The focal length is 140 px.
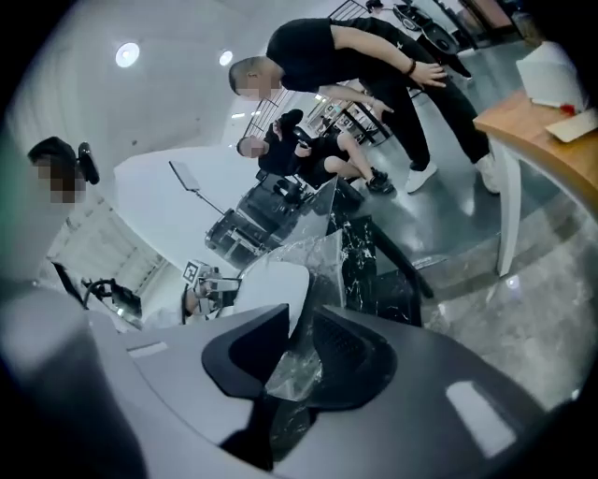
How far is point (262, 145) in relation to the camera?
1.028 m

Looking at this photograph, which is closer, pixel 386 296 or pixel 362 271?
pixel 362 271

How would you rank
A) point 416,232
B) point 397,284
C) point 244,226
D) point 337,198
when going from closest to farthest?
point 337,198
point 397,284
point 416,232
point 244,226

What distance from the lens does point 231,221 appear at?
1.663m

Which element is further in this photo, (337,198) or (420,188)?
(420,188)

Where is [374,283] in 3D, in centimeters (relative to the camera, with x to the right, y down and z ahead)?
(12.5, 8.0, 21.9)

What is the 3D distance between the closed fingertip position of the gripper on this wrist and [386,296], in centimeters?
56.1

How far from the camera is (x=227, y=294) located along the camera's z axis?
0.345 metres

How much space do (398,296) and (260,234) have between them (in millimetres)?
1702

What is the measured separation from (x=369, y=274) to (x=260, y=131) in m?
6.961

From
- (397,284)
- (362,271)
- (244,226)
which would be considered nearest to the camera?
(362,271)

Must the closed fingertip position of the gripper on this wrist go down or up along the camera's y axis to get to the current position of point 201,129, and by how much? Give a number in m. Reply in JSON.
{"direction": "up", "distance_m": 4.836}

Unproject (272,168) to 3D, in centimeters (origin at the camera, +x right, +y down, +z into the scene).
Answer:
(-25.9, -61.2, 119.0)

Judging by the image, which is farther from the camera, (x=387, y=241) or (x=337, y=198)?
(x=387, y=241)

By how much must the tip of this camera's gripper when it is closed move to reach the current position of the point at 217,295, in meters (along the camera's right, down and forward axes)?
(-0.227, 0.111, 0.237)

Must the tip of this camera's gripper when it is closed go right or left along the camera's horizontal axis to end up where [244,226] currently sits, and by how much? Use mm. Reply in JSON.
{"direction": "left", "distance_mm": 734}

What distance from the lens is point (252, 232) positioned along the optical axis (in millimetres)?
1809

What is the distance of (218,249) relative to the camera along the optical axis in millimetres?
1579

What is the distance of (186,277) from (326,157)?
1141 mm

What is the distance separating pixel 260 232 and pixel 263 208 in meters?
0.535

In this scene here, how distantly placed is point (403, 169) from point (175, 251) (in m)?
2.296

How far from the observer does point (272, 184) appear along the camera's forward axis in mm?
2518

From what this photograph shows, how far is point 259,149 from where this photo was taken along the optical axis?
102.7 centimetres

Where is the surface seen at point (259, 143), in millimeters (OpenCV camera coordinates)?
(-343, -765, 1012)

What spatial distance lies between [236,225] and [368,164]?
1.602 metres

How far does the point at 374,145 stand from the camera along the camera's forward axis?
1.853m

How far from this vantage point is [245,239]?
0.649 meters
